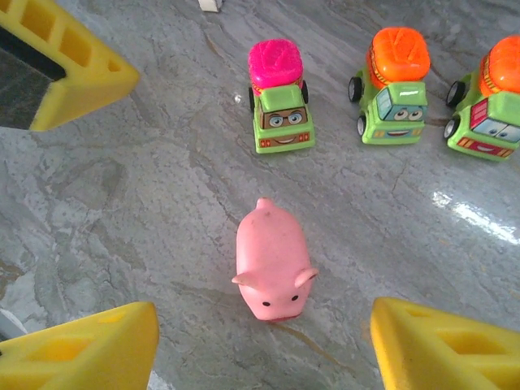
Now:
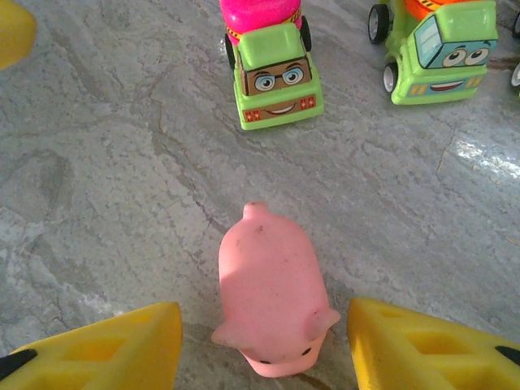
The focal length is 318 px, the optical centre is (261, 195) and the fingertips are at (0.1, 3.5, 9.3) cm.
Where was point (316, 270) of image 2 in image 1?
[304, 245]
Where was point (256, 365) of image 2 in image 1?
[258, 310]
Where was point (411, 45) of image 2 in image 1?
[374, 104]
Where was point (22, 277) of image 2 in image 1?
[82, 249]
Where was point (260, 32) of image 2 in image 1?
[275, 88]
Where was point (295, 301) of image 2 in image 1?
[289, 261]
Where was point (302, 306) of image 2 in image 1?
[293, 265]
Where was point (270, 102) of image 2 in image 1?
[278, 135]
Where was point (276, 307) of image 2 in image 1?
[276, 264]
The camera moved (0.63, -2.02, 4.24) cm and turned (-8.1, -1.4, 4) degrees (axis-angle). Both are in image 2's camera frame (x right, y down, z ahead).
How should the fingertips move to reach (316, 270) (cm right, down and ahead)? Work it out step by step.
Match in image 1: (304, 245)
Lens distortion: small
With the camera's turn undone = (304, 245) rotated by (8.1, 1.4, -4) degrees = (313, 196)
Disparity in y = 196 - 270 = -74 px
Pixels from centre = 196 - 195 = 1 px
Depth = (focal length * move down - pixels from centre * move ahead) / disparity = (318 * (-2.02) - 1 * 4.24) / (-74) = (-642.36 - 4.24) / (-74) = -646.6 / (-74) = 8.7 cm
Right of the camera = (x - centre x) * depth / focal length = (316 - 261) * 8.7 / 318 = 1.5 cm
Down from the camera = (y - centre y) * depth / focal length = (270 - 195) * 8.7 / 318 = 2.1 cm
From the fingertips = (right, down, depth) - fingertips = (1.5, 2.1, 8.7) - (0.1, 3.5, 9.3) = (1.4, -1.4, -0.6) cm
Between the fingers? maybe
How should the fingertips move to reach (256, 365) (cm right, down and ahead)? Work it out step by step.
Match in image 1: (258, 310)
Lens distortion: small
With the camera's turn undone = (258, 310) rotated by (8.1, 1.4, -4) degrees = (272, 261)
Disparity in y = 261 - 365 = -104 px
Pixels from centre = 261 - 195 = 66 px
Depth = (focal length * move down - pixels from centre * move ahead) / disparity = (318 * (-2.02) - 66 * 4.24) / (-104) = (-642.36 - 279.84) / (-104) = -922.2 / (-104) = 8.9 cm
Right of the camera = (x - centre x) * depth / focal length = (256 - 261) * 8.9 / 318 = -0.1 cm
Down from the camera = (y - centre y) * depth / focal length = (365 - 195) * 8.9 / 318 = 4.8 cm
From the fingertips = (right, down, depth) - fingertips = (-0.1, 4.8, 8.9) - (0.1, 3.5, 9.3) = (-0.2, 1.3, -0.4) cm
Between the fingers? yes
